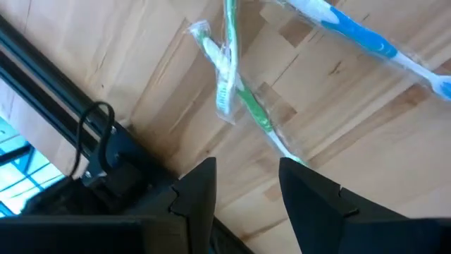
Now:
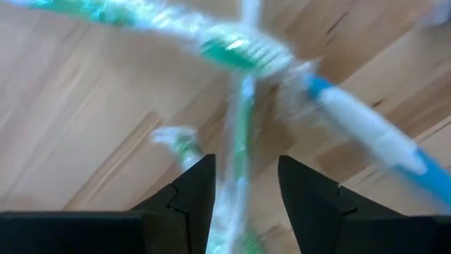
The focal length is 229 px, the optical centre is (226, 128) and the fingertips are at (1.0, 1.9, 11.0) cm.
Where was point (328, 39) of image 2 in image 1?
out of view
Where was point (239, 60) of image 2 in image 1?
out of view
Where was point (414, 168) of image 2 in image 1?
[331, 21]
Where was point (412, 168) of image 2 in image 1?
[330, 21]
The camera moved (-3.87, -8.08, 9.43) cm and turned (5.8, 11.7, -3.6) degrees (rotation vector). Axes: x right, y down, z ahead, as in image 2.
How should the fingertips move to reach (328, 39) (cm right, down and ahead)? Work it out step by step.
Match in image 1: out of view, so can't triangulate
Depth ≈ 10.3 cm
Right of the camera = (x − centre x) × depth / focal length = (328 − 226) × 10.3 / 229 = 4.6 cm
Down from the camera = (y − centre y) × depth / focal length = (39 − 128) × 10.3 / 229 = -4.0 cm
Offset = (right, down, depth) − fingertips = (4.6, -4.0, 10.3) − (1.0, 1.9, 11.0) = (3.6, -5.9, -0.7) cm
Would closing now pinch that exact spot? no
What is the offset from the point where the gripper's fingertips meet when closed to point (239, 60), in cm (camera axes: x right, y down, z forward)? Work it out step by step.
Match in image 1: out of view, so can't triangulate
Depth ≈ 9.9 cm
Right of the camera = (x − centre x) × depth / focal length = (239 − 226) × 9.9 / 229 = 0.6 cm
Down from the camera = (y − centre y) × depth / focal length = (60 − 128) × 9.9 / 229 = -2.9 cm
Offset = (right, down, depth) − fingertips = (0.6, -2.9, 9.9) − (1.0, 1.9, 11.0) = (-0.4, -4.8, -1.1) cm
Would closing now pinch that exact spot? no
